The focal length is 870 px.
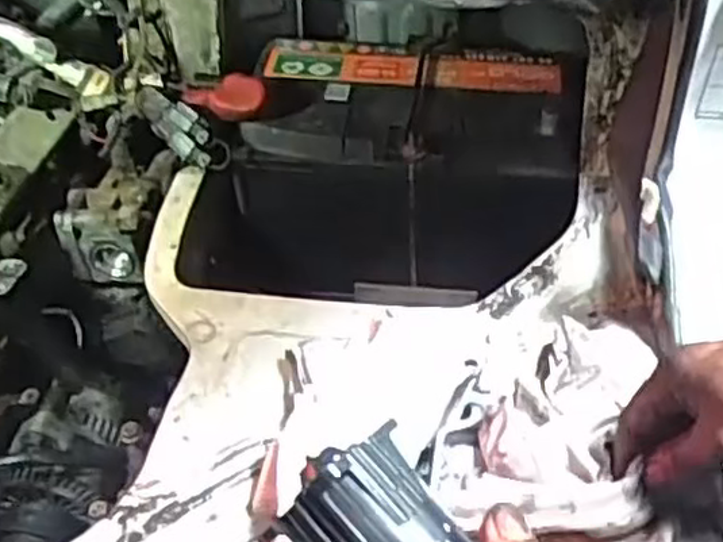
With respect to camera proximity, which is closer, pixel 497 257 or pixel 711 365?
pixel 711 365

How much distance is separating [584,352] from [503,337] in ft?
0.260

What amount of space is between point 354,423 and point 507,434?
10.4 cm

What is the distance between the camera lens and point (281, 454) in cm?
54.9

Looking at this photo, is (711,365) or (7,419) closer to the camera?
(711,365)

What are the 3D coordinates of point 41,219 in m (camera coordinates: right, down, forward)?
(-0.348, -0.056, 0.966)

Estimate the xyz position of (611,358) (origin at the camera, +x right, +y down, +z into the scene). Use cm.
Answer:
(17.2, 6.0, 58.6)

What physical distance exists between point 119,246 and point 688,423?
58.3 centimetres

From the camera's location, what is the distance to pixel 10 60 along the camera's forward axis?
3.182 ft

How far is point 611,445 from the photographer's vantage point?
0.506 m

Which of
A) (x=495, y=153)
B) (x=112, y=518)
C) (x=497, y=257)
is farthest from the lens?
(x=497, y=257)

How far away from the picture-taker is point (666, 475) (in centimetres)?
48.1

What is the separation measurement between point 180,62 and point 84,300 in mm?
283

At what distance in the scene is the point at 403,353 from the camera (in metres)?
0.618

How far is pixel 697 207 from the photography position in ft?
5.543

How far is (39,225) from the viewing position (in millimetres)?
960

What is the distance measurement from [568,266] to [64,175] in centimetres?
61.9

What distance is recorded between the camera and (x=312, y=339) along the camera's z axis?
26.01 inches

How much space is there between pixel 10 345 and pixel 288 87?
0.359 m

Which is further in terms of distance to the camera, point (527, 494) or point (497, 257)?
point (497, 257)

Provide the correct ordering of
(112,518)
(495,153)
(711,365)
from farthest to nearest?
1. (495,153)
2. (112,518)
3. (711,365)

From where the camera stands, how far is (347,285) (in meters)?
0.903

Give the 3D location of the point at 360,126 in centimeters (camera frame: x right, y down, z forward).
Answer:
(-0.1, -12.4, 74.3)
